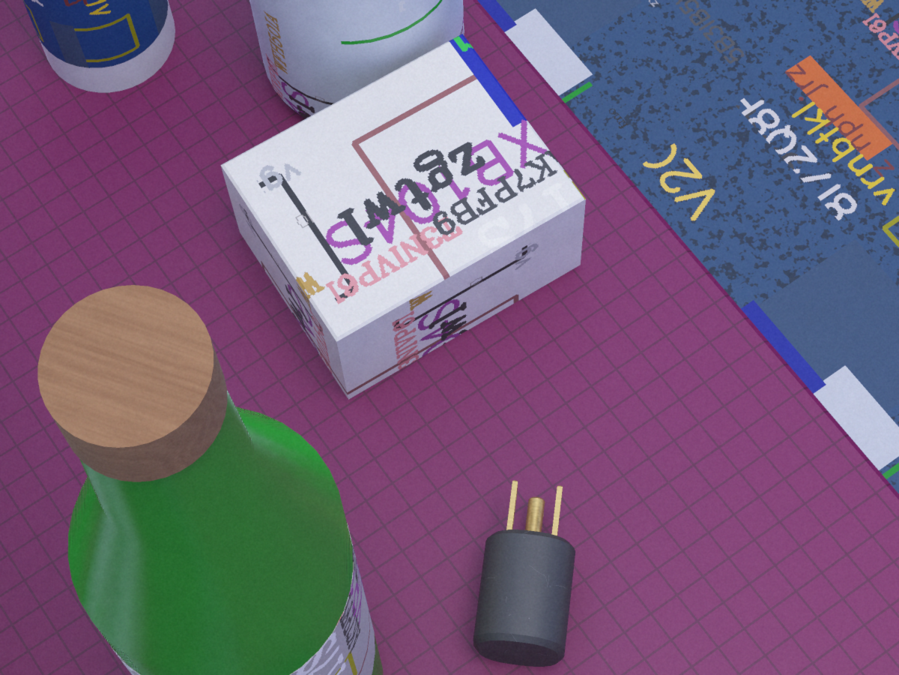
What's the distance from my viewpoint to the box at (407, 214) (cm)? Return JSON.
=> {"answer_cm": 53.7}
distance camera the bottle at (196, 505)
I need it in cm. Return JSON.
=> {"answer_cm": 34.2}
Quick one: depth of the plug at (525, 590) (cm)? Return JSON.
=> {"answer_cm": 50.7}
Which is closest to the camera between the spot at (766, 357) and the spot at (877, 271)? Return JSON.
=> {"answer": "spot at (766, 357)"}
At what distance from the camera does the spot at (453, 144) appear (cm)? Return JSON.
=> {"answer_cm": 54.6}
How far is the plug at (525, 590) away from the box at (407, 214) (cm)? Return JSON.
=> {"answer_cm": 11.4}
